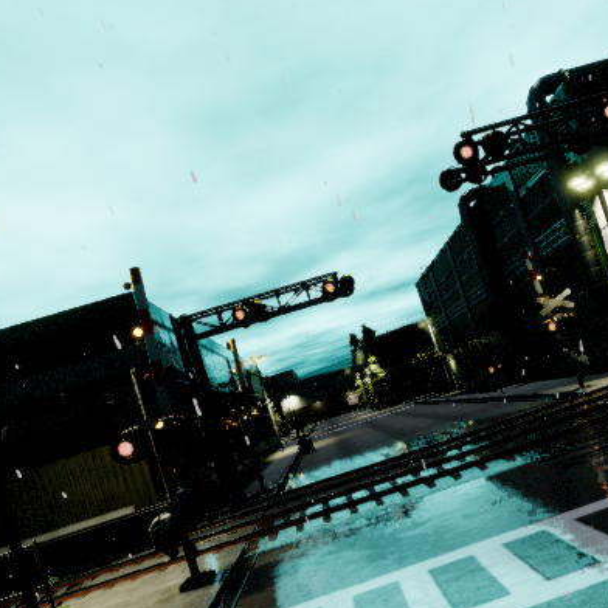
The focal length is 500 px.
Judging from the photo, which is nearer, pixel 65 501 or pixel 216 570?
pixel 216 570

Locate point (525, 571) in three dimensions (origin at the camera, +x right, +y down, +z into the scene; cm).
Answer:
(333, 404, 666)

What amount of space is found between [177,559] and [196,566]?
3.14 metres

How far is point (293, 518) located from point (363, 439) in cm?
2282

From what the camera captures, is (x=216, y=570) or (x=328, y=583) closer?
(x=328, y=583)

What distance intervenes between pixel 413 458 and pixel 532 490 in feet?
26.7

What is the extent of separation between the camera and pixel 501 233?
37341mm

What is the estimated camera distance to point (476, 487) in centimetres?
1229

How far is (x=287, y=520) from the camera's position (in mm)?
15163

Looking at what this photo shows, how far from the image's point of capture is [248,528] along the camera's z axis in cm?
1547

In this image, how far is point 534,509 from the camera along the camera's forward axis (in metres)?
9.18

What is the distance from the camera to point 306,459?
3569 centimetres

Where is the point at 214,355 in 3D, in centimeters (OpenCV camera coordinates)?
(-709, 456, 4115)

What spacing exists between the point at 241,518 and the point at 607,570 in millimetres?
14180

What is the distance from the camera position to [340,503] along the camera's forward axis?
1519 centimetres

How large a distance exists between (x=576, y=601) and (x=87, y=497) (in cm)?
1747

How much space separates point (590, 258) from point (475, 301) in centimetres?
2132

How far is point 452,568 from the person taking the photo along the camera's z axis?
7.66m

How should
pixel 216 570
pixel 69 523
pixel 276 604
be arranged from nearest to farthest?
pixel 276 604, pixel 216 570, pixel 69 523

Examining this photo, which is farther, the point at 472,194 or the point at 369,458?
the point at 472,194

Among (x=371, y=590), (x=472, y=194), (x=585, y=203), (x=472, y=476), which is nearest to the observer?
(x=371, y=590)

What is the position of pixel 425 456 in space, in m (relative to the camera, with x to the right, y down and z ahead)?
(4.78, 6.03, 18.34)

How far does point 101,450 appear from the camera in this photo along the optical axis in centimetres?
1862
